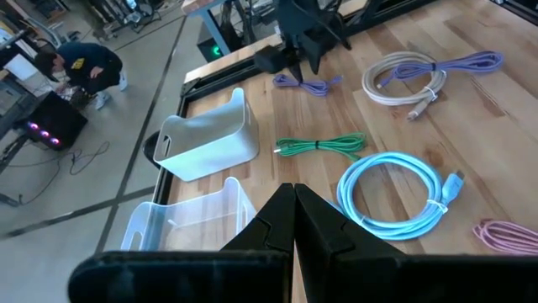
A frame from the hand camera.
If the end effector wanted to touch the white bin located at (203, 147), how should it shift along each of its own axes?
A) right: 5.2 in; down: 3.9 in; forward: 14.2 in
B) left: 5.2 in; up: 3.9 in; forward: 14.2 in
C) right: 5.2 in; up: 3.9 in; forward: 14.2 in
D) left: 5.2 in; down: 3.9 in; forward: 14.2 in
D) left: 5.2 in; down: 3.9 in; forward: 14.2 in
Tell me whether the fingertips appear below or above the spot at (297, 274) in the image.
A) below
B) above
B) above
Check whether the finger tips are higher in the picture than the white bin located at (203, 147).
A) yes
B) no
B) no
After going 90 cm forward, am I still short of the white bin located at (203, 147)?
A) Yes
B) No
B) No
